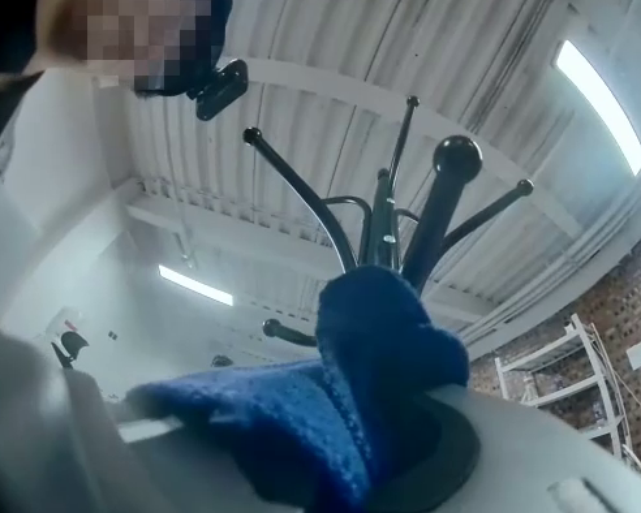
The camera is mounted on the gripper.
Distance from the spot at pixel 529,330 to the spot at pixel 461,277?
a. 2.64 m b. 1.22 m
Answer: b.
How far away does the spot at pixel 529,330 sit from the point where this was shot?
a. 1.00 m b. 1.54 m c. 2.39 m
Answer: b.
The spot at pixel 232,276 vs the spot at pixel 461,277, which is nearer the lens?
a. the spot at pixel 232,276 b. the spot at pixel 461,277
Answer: b.
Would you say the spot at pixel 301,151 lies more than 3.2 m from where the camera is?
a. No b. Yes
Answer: a.
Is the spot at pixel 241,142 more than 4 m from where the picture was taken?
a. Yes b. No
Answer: b.
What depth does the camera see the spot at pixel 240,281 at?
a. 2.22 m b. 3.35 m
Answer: b.
